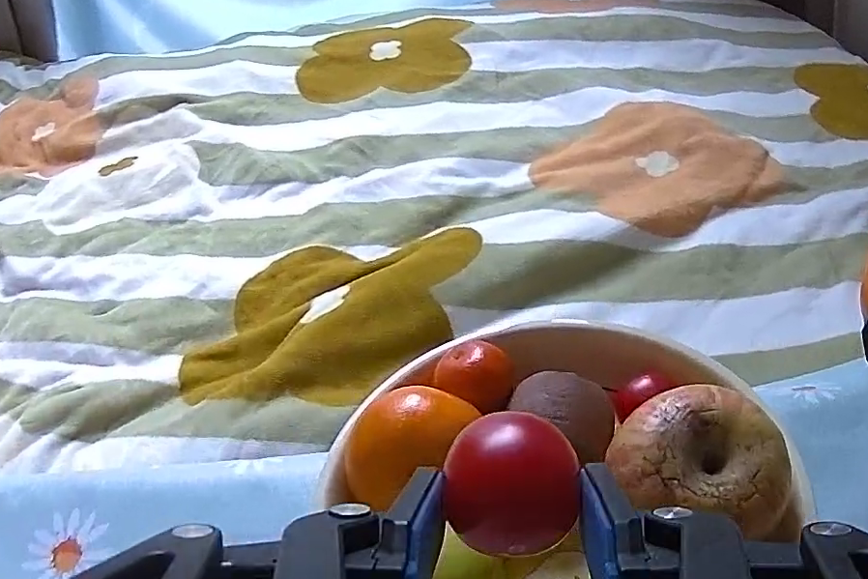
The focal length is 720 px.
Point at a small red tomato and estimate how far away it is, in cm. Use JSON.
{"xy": [512, 481], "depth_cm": 14.2}
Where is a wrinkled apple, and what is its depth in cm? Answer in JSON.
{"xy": [699, 453], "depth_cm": 25.5}
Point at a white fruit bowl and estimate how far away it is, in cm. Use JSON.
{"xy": [573, 336], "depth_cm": 34.1}
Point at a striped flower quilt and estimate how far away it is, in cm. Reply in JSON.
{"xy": [428, 154], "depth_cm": 85.6}
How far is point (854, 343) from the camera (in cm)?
59.9
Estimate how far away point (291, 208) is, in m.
0.81
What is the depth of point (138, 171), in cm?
87.0
